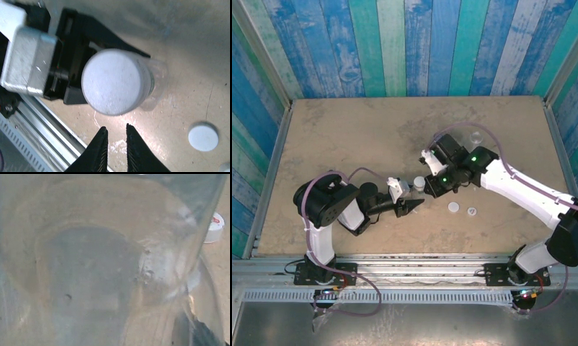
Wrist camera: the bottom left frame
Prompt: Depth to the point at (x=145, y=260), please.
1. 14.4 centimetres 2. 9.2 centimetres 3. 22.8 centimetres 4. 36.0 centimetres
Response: 3. 22.8 centimetres

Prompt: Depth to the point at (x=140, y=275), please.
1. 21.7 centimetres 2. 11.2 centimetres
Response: 1. 21.7 centimetres

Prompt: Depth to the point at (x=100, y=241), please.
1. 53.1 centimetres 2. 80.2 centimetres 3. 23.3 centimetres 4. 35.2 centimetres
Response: 3. 23.3 centimetres

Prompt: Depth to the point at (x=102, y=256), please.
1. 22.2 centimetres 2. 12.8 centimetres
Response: 1. 22.2 centimetres

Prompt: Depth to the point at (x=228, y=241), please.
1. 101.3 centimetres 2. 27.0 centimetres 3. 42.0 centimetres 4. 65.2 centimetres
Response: 2. 27.0 centimetres

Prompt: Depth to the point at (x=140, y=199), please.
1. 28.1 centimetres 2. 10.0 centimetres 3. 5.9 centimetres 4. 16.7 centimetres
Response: 1. 28.1 centimetres

